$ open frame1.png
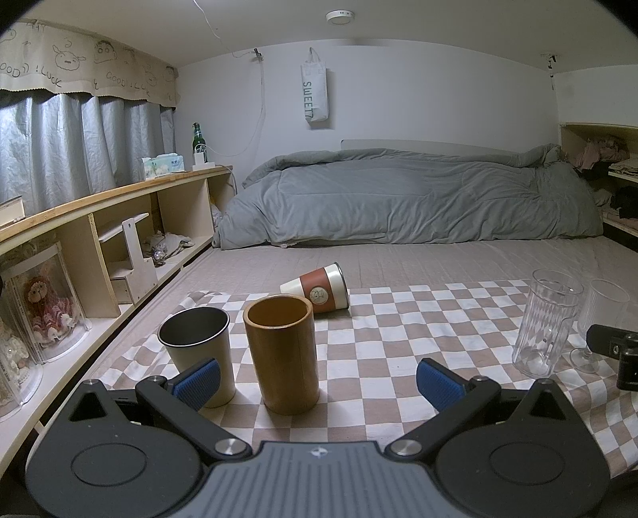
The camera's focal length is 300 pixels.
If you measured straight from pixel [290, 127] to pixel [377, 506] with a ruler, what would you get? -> That's roughly 1519 millimeters.
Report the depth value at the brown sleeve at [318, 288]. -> The brown sleeve at [318, 288] sits about 478 millimeters away.
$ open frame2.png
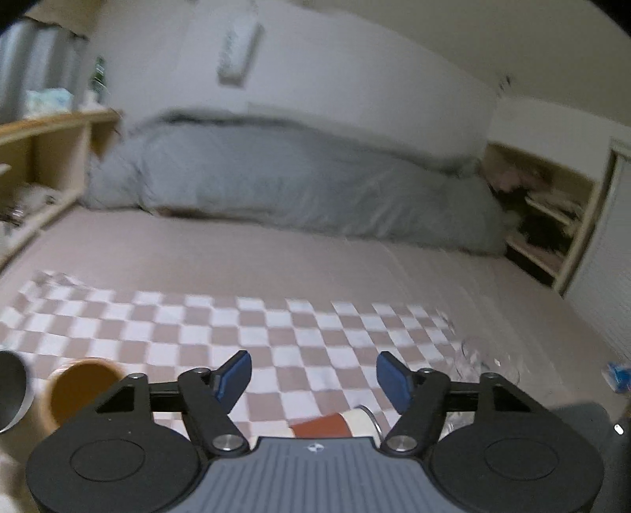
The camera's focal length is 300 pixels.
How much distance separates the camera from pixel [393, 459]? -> Estimated at 54 millimeters.
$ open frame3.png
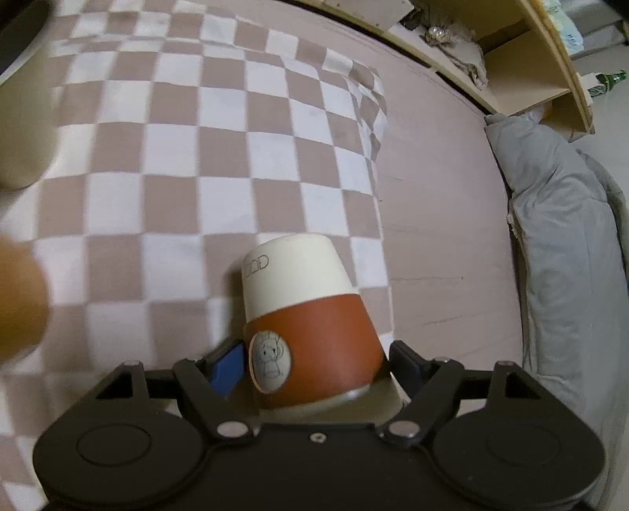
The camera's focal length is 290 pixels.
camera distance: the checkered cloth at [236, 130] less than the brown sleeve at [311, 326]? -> no
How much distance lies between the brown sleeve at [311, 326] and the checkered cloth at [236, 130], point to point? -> Approximately 158 millimeters.
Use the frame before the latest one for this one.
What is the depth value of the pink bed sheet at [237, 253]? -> Looks like 758 millimeters.
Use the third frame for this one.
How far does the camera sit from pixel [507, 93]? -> 604 millimeters or so.
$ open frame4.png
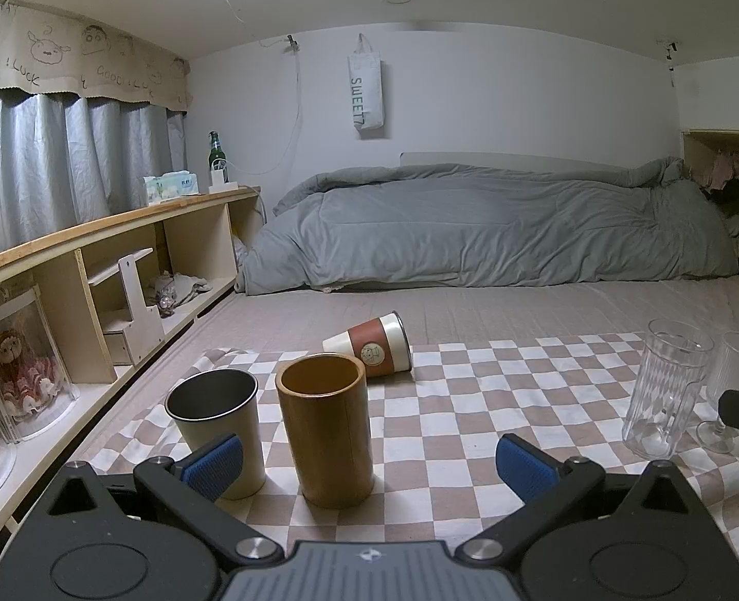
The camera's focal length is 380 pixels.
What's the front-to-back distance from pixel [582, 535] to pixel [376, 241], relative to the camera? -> About 1054 millimeters further away.
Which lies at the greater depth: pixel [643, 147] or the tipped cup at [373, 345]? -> Pixel [643, 147] is further away.
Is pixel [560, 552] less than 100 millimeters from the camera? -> yes
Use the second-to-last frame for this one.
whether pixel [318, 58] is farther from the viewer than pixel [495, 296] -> no
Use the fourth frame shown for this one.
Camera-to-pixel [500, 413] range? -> Roughly 402 millimeters from the viewpoint.
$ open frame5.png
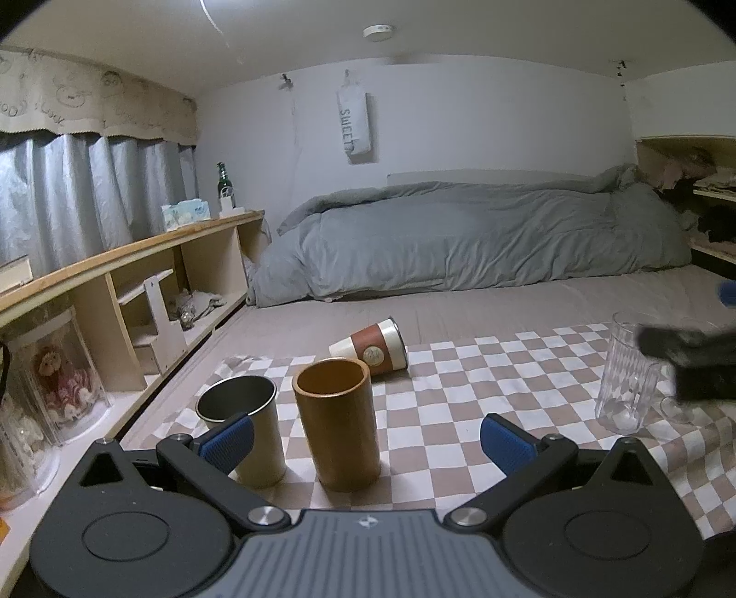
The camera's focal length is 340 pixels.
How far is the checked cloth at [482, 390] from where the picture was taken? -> Close to 448 millimeters.
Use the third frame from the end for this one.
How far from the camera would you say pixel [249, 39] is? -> 238 millimeters.
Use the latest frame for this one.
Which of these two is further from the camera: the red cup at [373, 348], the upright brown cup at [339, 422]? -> My answer is the red cup.
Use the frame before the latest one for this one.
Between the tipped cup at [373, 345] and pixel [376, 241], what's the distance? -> ~672 millimeters
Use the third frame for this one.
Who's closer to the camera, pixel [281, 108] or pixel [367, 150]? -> Pixel [281, 108] is nearer.
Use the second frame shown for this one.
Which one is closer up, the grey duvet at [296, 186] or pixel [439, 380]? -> Pixel [439, 380] is in front.
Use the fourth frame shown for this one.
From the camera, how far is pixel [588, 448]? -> It's roughly 324 millimeters from the lens.
